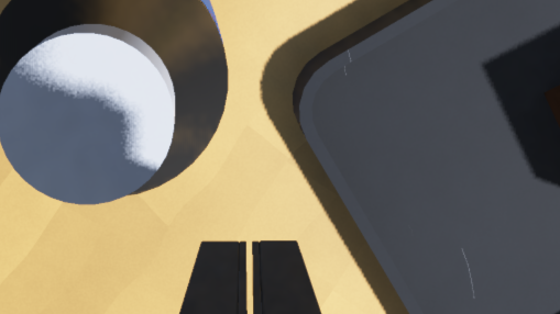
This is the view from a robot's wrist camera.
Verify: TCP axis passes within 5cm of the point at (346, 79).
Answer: Yes
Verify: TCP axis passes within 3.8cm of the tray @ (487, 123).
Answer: No
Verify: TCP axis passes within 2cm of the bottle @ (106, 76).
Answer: No
